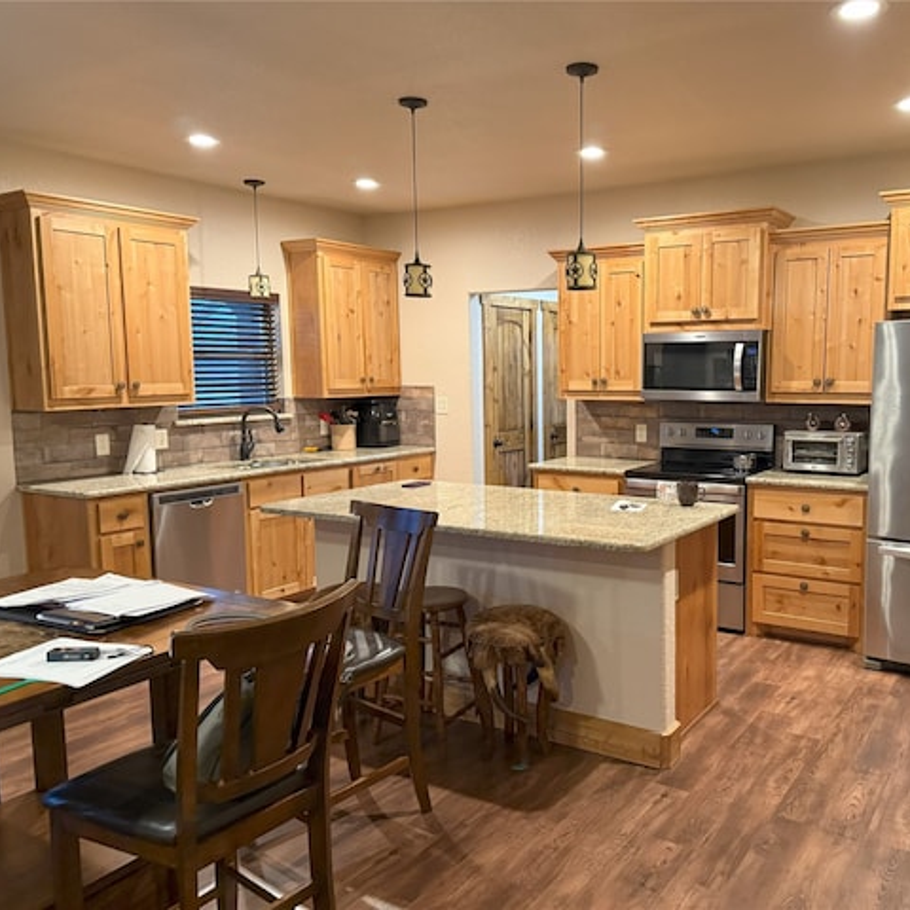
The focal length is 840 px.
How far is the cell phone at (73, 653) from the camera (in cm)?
194.1
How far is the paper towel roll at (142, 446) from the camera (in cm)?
492.6
